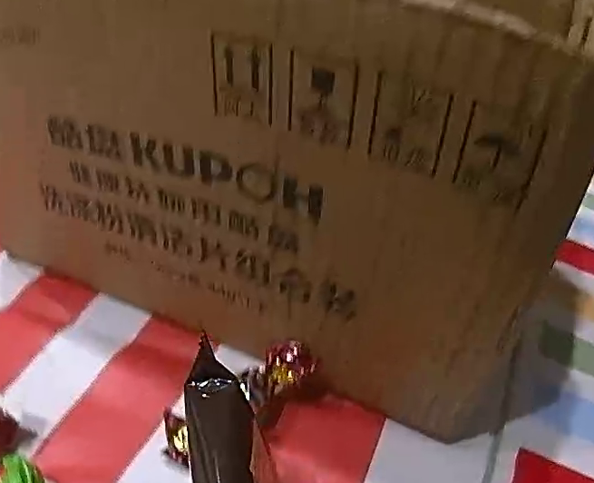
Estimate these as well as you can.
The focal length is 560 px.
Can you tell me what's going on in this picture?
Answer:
A brown cardboard box with printed text and handling symbols stands on a striped cloth, with some shiny wrapped items in front of it.
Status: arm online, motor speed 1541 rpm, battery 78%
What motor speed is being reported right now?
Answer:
1541 rpm
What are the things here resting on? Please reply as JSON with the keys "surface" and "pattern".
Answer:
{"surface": "cloth", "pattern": "stripes"}
I need to know which of the point at <274, 132> and the point at <203, 269> is farther from the camera.
Answer:
the point at <203, 269>
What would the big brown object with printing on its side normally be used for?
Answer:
Packing and shipping goods
Tell me the distance between the camera and the point at <161, 5>.
Answer:
13.3 cm
